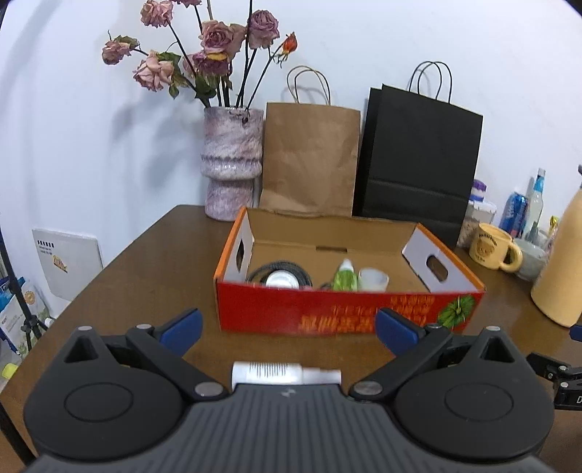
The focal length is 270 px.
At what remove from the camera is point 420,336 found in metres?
0.094

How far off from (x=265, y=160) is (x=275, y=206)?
10.4 centimetres

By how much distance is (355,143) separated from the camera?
0.547 m

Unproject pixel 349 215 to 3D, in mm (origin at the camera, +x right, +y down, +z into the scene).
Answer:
(133, -61, 591)

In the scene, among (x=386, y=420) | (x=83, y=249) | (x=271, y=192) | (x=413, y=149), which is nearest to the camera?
(x=386, y=420)

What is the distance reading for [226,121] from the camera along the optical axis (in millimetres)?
471

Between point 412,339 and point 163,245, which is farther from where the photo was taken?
point 163,245

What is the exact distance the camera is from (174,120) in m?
0.590

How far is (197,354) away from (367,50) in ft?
2.196

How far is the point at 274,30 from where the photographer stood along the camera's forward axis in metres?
0.347

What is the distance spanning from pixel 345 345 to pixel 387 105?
44.3 centimetres

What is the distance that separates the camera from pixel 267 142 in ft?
1.859

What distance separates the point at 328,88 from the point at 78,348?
62.8cm

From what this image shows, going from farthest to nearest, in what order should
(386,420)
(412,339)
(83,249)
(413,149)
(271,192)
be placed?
(83,249), (271,192), (413,149), (412,339), (386,420)

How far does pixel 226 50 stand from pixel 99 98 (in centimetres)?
49.5

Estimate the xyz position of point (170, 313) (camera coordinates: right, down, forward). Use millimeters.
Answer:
(-146, 86, 302)

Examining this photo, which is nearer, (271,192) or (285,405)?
(285,405)

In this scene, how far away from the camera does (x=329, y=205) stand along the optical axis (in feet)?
1.908

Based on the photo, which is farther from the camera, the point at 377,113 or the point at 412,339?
the point at 377,113

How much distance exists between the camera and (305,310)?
27.1 cm

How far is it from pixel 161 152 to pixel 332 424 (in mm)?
726

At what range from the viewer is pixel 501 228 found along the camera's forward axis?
647 mm

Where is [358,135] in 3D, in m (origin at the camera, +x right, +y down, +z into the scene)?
(0.150, -0.233, 0.544)
